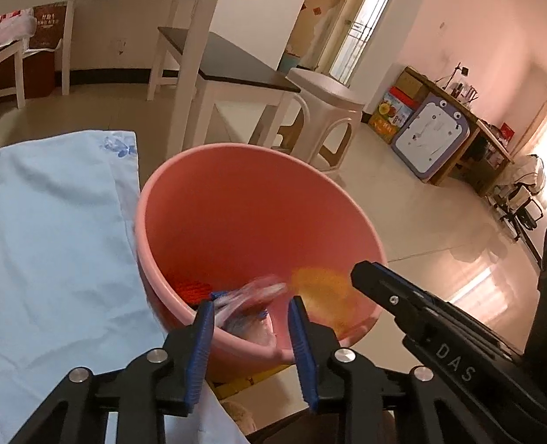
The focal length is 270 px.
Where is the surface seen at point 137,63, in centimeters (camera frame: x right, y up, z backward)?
(-84.6, 104.7, -134.5)

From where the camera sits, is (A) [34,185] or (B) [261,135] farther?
(B) [261,135]

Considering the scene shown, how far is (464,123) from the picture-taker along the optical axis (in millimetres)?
1635

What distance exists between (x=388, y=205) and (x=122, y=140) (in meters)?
1.454

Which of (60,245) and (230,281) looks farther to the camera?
(230,281)

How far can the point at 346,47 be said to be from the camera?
103.82 inches

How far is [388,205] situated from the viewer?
1453 millimetres

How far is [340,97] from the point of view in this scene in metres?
0.862

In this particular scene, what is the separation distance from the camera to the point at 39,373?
0.321 ft

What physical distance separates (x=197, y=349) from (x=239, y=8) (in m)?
1.867

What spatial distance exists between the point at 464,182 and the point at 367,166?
2228mm

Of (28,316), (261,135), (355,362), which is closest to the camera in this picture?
(355,362)

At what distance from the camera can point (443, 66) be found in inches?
80.50

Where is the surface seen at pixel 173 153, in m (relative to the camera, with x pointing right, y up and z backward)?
(-0.273, 0.192, -0.687)

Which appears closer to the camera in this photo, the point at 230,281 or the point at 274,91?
the point at 230,281

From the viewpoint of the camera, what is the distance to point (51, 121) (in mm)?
933

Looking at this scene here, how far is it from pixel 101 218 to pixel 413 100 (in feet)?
8.332

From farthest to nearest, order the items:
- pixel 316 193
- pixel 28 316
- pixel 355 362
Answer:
pixel 316 193 → pixel 28 316 → pixel 355 362

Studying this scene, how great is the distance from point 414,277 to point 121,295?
1.249 metres

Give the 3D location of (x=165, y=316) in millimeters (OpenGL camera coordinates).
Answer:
(-71, -62, -159)

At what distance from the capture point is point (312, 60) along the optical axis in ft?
9.555

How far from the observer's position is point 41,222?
165mm

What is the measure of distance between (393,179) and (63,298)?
1.924 meters
